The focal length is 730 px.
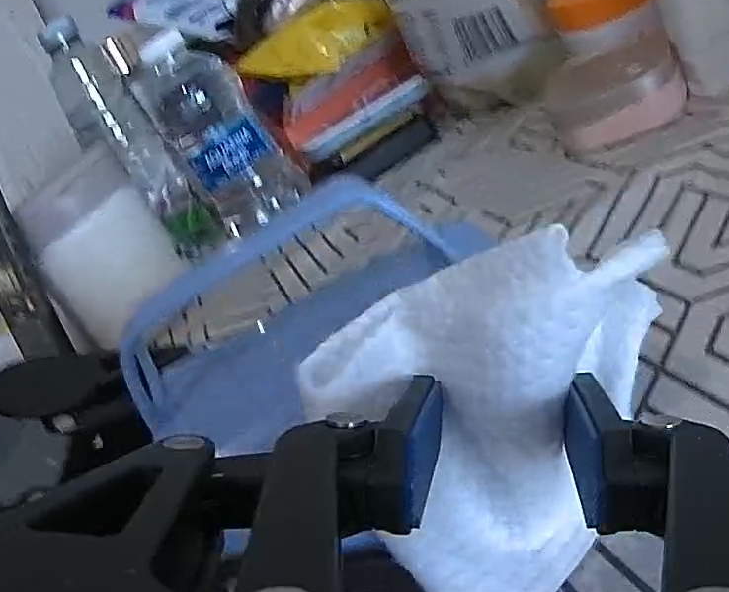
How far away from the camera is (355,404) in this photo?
0.143 m

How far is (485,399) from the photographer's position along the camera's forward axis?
130 mm

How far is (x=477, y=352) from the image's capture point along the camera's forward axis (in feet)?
0.430

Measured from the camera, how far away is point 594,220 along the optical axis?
300 mm

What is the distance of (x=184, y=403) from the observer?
0.634 feet

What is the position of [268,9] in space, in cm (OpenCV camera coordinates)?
(-8.4, -22.7, 56.2)

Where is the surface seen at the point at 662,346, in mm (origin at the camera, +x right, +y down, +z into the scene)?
(92, 17, 217)

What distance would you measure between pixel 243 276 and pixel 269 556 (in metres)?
0.420

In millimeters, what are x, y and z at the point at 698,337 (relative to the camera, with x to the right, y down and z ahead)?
(102, 14, 211)

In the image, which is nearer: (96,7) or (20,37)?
(96,7)

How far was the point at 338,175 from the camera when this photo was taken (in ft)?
1.626

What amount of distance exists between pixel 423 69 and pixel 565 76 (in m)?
0.146

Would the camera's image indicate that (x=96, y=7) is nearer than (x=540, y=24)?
No

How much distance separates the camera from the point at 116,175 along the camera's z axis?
461 millimetres

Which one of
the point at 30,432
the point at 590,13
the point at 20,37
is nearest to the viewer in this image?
the point at 30,432

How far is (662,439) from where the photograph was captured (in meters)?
0.093

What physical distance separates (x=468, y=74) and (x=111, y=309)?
0.908ft

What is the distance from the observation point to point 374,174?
0.490 meters

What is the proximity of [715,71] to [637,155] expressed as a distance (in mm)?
64

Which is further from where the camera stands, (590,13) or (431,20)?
(431,20)

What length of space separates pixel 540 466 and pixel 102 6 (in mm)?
1009

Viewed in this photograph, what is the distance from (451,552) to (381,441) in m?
0.045

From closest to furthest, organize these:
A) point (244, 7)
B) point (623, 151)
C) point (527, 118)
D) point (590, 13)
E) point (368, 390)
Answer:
point (368, 390) < point (623, 151) < point (590, 13) < point (527, 118) < point (244, 7)
